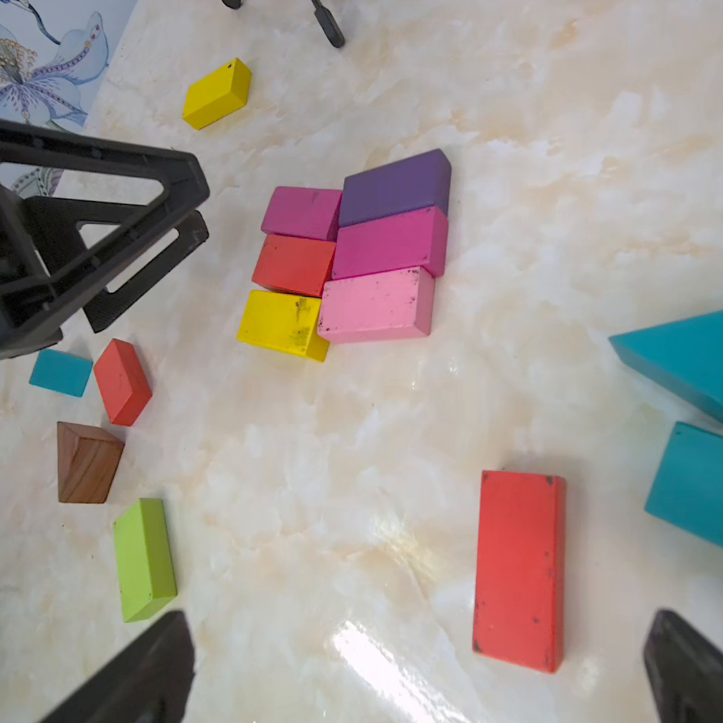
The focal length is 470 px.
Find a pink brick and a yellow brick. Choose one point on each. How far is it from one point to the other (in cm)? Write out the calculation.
Pink brick: at (374, 307), depth ≈ 22.9 cm
Yellow brick: at (277, 324), depth ≈ 26.4 cm
Gap in the image plane ≈ 5.8 cm
Depth gap = 26.4 − 22.9 = 3.5 cm
Total distance = √(gap in the image plane² + depth gap²) = √(5.8² + 3.5²) = 6.8 cm
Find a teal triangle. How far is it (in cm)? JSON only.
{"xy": [712, 356], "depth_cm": 13.7}
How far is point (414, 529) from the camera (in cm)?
20.7
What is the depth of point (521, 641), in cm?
16.0
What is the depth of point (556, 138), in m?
0.216
